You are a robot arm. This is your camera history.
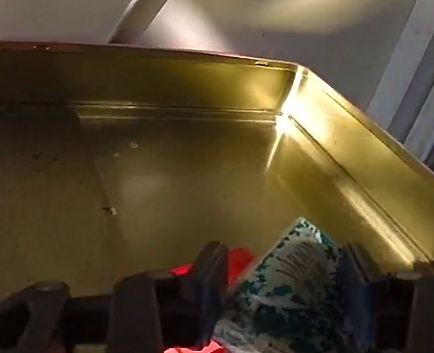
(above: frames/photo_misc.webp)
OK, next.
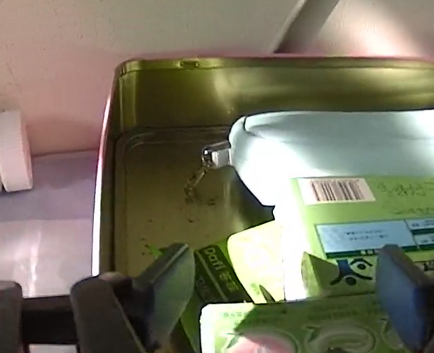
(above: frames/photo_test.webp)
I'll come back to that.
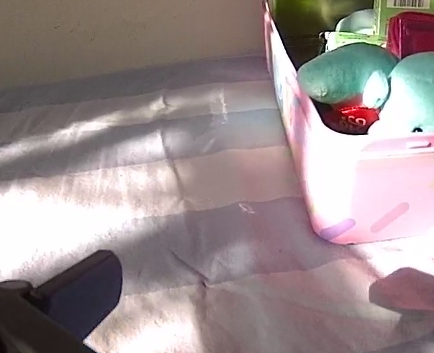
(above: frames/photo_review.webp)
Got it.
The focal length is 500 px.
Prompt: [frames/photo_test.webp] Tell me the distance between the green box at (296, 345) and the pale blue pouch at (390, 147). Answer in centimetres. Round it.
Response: 15 cm

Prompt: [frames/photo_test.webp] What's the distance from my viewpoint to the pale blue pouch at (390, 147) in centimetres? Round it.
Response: 28 cm

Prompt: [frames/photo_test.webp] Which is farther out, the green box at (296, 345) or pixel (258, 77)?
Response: Pixel (258, 77)

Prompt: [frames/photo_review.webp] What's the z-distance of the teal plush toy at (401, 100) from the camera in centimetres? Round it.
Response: 26 cm

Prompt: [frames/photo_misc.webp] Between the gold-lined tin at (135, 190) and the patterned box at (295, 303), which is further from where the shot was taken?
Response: The gold-lined tin

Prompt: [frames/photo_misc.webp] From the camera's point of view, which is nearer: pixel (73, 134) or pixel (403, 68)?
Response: Pixel (73, 134)

